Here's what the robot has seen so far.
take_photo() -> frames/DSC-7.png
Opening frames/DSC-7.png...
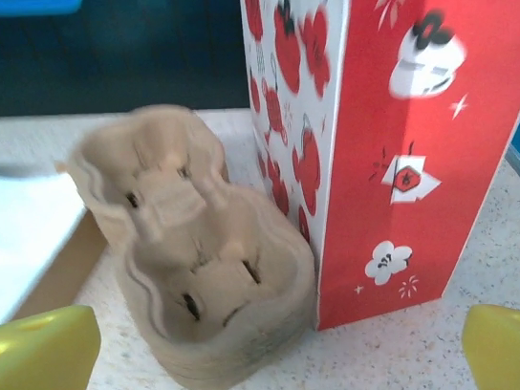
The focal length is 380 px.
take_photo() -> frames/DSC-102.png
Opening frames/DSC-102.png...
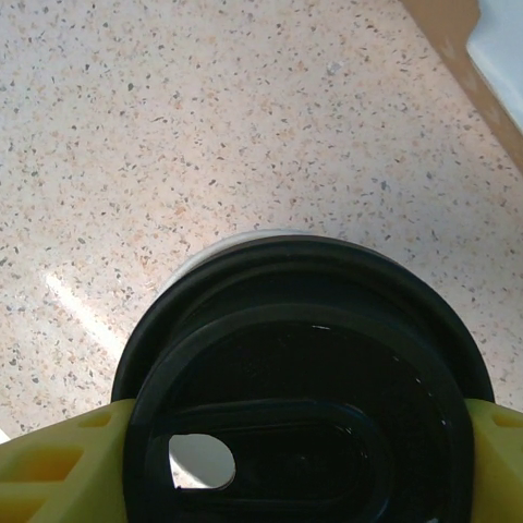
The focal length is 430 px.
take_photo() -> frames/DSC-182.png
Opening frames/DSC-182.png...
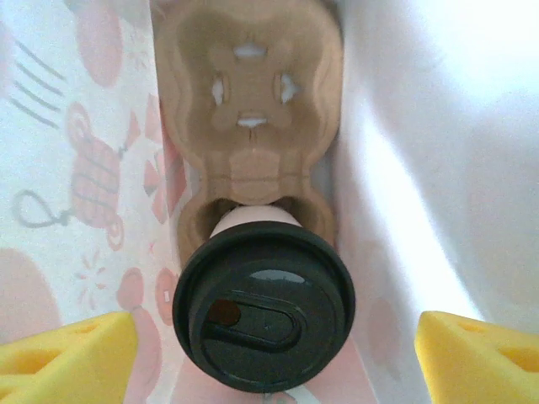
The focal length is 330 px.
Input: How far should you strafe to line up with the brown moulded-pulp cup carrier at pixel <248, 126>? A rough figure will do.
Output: Left by 16 millimetres
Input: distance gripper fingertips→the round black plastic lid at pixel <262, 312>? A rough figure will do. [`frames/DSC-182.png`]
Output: 57 millimetres
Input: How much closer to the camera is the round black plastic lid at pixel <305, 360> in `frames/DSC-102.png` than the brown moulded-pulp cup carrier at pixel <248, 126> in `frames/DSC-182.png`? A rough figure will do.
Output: 137 millimetres
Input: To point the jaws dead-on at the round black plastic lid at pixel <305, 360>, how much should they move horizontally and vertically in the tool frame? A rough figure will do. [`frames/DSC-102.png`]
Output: Right by 0 millimetres / up by 22 millimetres
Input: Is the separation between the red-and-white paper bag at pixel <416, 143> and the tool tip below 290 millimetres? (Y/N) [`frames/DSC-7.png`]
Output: Y
